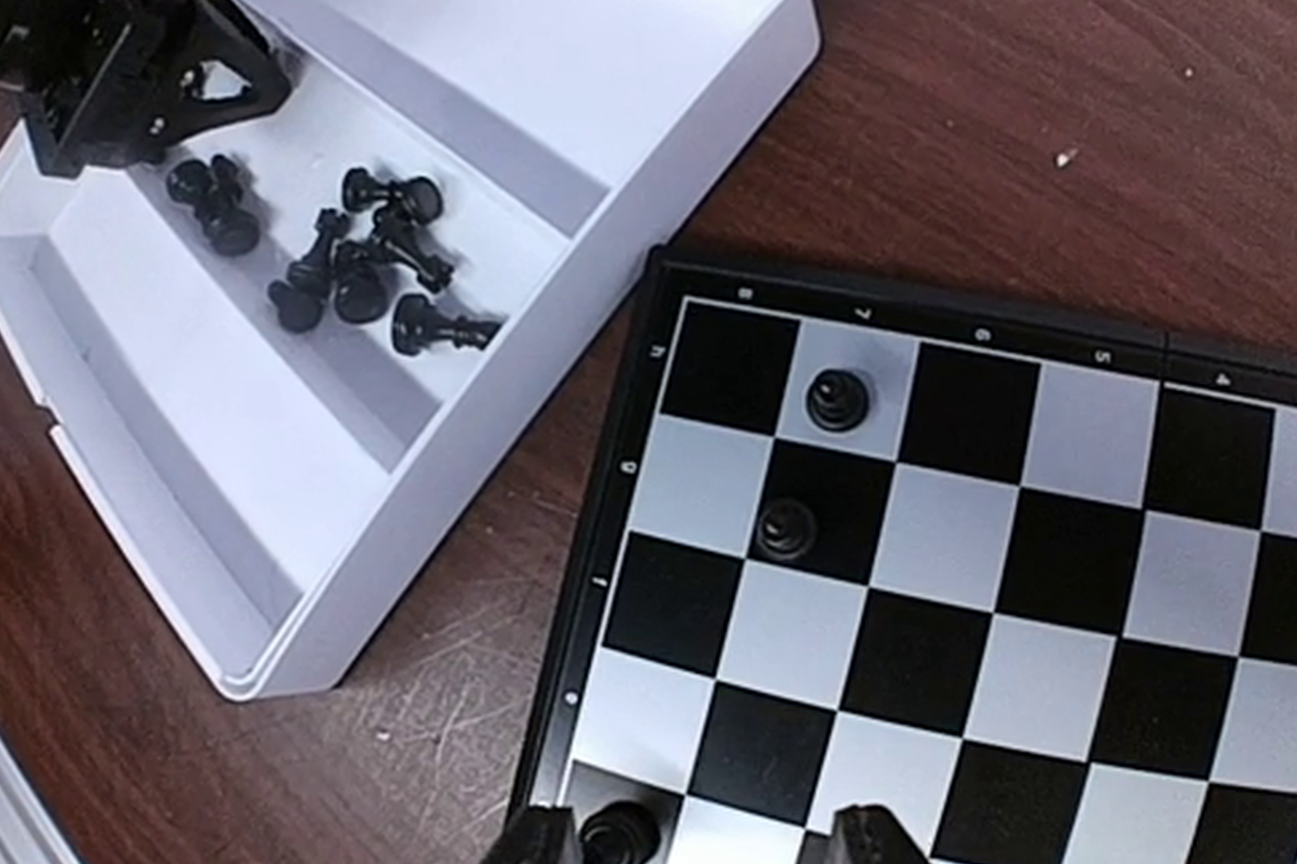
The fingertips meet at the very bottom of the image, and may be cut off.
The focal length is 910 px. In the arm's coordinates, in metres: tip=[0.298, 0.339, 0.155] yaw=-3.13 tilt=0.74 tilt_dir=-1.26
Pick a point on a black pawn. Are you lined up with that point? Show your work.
Black pawn: at (838, 399)
Where the gripper would land if lowered vertically: (835, 729)
Error right in the picture ≈ 0.005 m
Error up in the picture ≈ 0.079 m
Picture right, in the arm's axes = (cos(yaw), sin(yaw)) = (cos(-3.13), sin(-3.13)) = (-1.000, -0.012)
Picture up, in the arm's axes = (-sin(yaw), cos(yaw)) = (0.012, -1.000)
Move = error right × picture right + error up × picture up = 0.005 × (-1.000, -0.012) + 0.079 × (0.012, -1.000) = (-0.004, -0.079) m
New position = tip + move = (0.298, 0.339) + (-0.004, -0.079) = (0.294, 0.260) m
Length of the move = √((-0.004)² + (-0.079)²) = 0.079 m
Lined up (within 0.02 m)? 0.079 ≥ 0.02, so no
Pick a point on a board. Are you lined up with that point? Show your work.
Board: at (1081, 629)
Where the gripper would land if lowered vertically: (835, 729)
Error right in the picture ≈ 0.060 m
Error up in the picture ≈ 0.021 m
Picture right, in the arm's axes = (cos(yaw), sin(yaw)) = (cos(-3.13), sin(-3.13)) = (-1.000, -0.012)
Picture up, in the arm's axes = (-sin(yaw), cos(yaw)) = (0.012, -1.000)
Move = error right × picture right + error up × picture up = 0.060 × (-1.000, -0.012) + 0.021 × (0.012, -1.000) = (-0.060, -0.022) m
New position = tip + move = (0.298, 0.339) + (-0.060, -0.022) = (0.238, 0.317) m
Length of the move = √((-0.060)² + (-0.022)²) = 0.064 m
Lined up (within 0.02 m)? 0.064 ≥ 0.02, so no
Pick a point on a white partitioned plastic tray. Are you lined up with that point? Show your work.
White partitioned plastic tray: at (517, 25)
Where the gripper would land if lowered vertically: (835, 729)
Error right in the picture ≈ -0.097 m
Error up in the picture ≈ 0.227 m
Picture right, in the arm's axes = (cos(yaw), sin(yaw)) = (cos(-3.13), sin(-3.13)) = (-1.000, -0.012)
Picture up, in the arm's axes = (-sin(yaw), cos(yaw)) = (0.012, -1.000)
Move = error right × picture right + error up × picture up = -0.097 × (-1.000, -0.012) + 0.227 × (0.012, -1.000) = (0.100, -0.226) m
New position = tip + move = (0.298, 0.339) + (0.100, -0.226) = (0.398, 0.113) m
Length of the move = √(0.100² + (-0.226)²) = 0.247 m
Lined up (within 0.02 m)? 0.247 ≥ 0.02, so no
